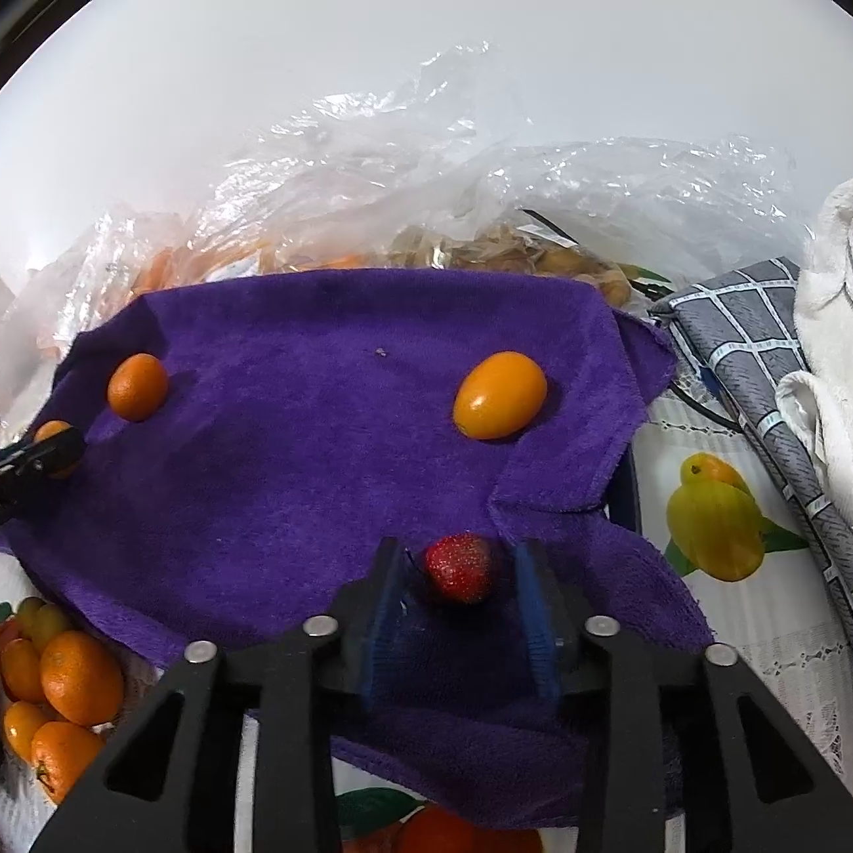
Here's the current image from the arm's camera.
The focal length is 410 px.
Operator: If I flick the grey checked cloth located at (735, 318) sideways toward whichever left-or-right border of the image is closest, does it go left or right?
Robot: Right.
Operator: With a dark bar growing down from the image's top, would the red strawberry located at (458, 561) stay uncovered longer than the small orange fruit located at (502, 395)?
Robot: Yes.
